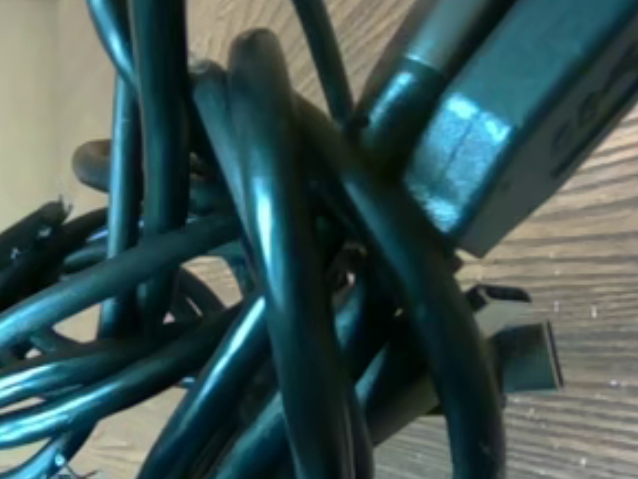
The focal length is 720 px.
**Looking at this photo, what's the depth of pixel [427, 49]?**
approx. 0.08 meters

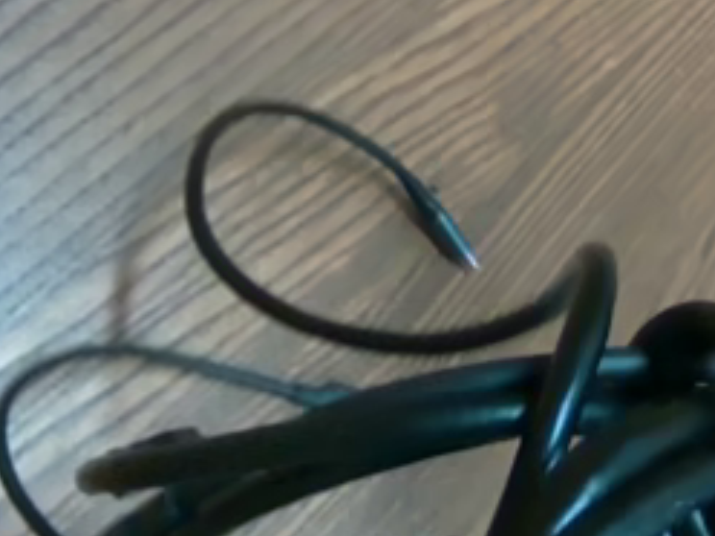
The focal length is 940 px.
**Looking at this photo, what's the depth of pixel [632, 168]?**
approx. 0.43 meters

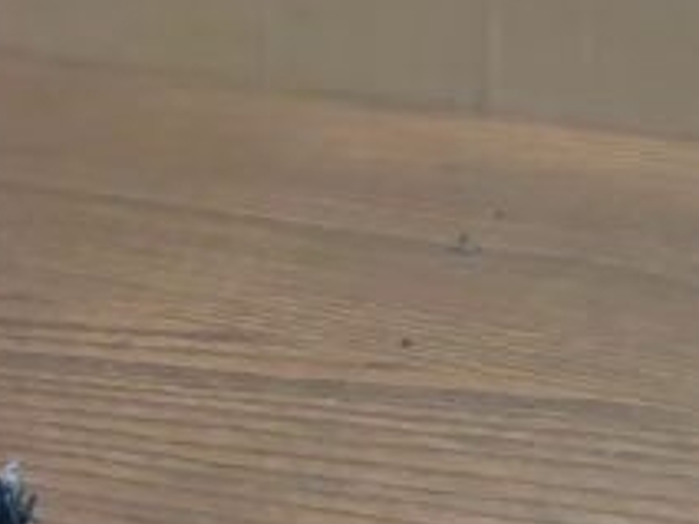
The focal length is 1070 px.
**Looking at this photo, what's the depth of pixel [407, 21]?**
approx. 0.64 meters

